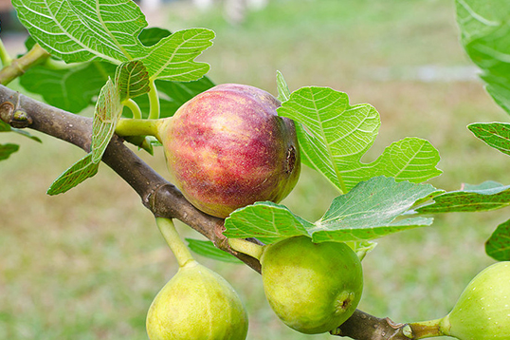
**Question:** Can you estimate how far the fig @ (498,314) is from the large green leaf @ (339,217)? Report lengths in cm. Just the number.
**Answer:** 6.6

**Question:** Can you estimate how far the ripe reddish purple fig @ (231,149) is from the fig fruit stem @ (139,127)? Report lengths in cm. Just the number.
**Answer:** 5.6

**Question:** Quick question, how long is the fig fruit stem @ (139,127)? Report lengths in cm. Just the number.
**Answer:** 2.1

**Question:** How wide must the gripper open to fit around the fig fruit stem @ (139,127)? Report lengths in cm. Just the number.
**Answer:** 0.6

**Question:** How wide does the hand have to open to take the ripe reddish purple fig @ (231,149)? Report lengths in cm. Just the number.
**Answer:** 4.8

